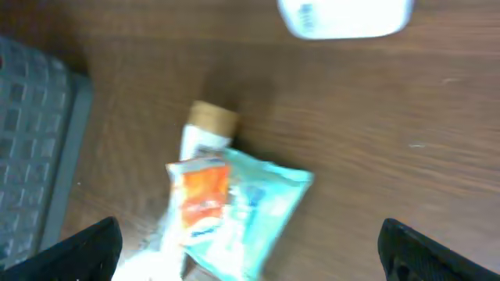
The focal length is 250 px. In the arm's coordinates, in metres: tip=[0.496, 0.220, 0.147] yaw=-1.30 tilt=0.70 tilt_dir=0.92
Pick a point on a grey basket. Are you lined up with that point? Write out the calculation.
Grey basket: pixel (45, 94)
Spot straight below the gripper: (324, 195)
Error right in the image ≈ -0.354 m
Error up in the image ≈ 0.121 m
Image right, in the arm's axes = (cos(yaw), sin(yaw)) = (cos(-1.30), sin(-1.30)) = (0.267, -0.964)
Image up, in the arm's axes = (-sin(yaw), cos(yaw)) = (0.964, 0.267)
Move = error right · image right + error up · image up = -0.354 · (0.267, -0.964) + 0.121 · (0.964, 0.267) = (0.022, 0.374) m
Target = tip + move = (0.496, 0.220) + (0.022, 0.374) = (0.518, 0.594) m
Length of the move = √(0.022² + 0.374²) = 0.375 m
Lined up (within 0.02 m)? 0.375 ≥ 0.02, so no
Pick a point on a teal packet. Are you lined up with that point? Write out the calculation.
Teal packet: pixel (268, 186)
Spot straight below the gripper: (324, 195)
Error right in the image ≈ -0.043 m
Error up in the image ≈ 0.008 m
Image right, in the arm's axes = (cos(yaw), sin(yaw)) = (cos(-1.30), sin(-1.30)) = (0.267, -0.964)
Image up, in the arm's axes = (-sin(yaw), cos(yaw)) = (0.964, 0.267)
Move = error right · image right + error up · image up = -0.043 · (0.267, -0.964) + 0.008 · (0.964, 0.267) = (-0.004, 0.044) m
Target = tip + move = (0.496, 0.220) + (-0.004, 0.044) = (0.492, 0.264) m
Length of the move = √((-0.004)² + 0.044²) = 0.044 m
Lined up (within 0.02 m)? 0.044 ≥ 0.02, so no
